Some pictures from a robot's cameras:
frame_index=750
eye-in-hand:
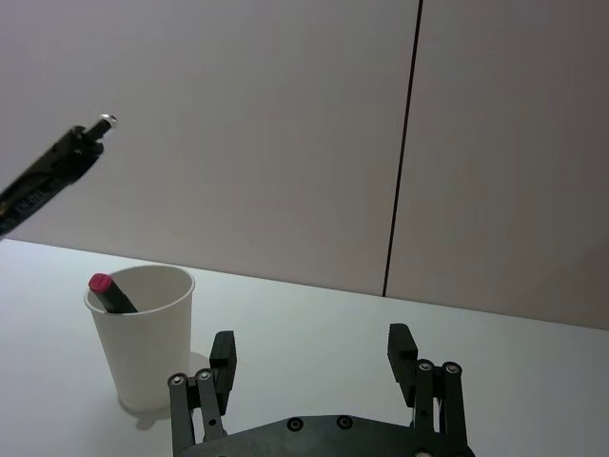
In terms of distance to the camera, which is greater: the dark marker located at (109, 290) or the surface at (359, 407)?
surface at (359, 407)

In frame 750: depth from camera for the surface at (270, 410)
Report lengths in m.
0.346

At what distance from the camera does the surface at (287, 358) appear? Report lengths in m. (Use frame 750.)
0.412

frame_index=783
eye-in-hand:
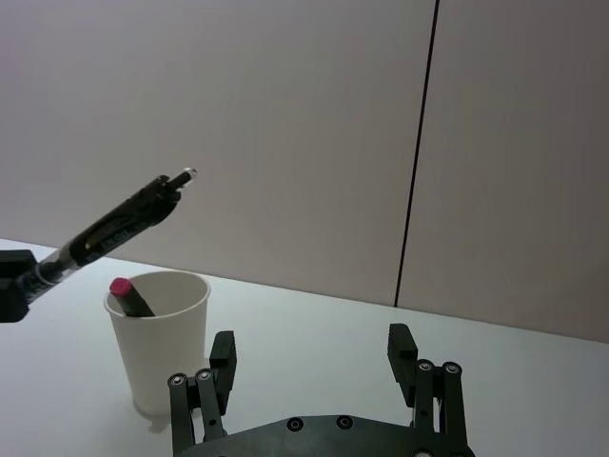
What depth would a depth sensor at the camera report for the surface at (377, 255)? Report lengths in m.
0.522

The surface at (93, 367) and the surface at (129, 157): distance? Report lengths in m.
0.316

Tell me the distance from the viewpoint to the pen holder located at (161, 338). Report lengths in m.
0.302

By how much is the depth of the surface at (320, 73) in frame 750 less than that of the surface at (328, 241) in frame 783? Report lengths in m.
0.083

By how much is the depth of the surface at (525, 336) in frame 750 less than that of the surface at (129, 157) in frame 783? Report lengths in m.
0.130

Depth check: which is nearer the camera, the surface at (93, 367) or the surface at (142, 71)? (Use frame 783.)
surface at (93, 367)

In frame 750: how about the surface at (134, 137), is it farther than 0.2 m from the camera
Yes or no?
yes

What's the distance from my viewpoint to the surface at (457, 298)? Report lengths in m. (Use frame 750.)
0.513

